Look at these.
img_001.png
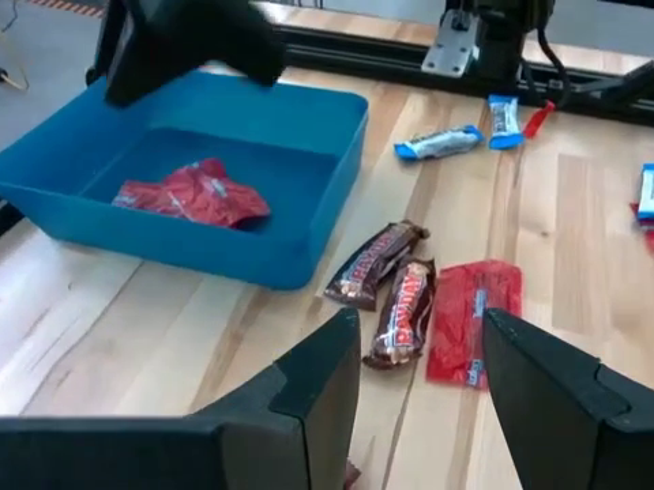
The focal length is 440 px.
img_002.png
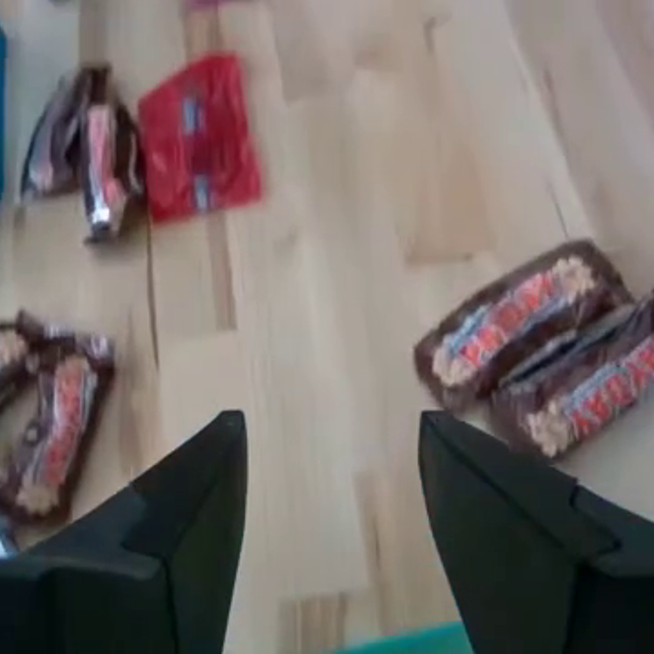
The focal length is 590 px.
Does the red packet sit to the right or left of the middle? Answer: left
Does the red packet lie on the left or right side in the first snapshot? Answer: right
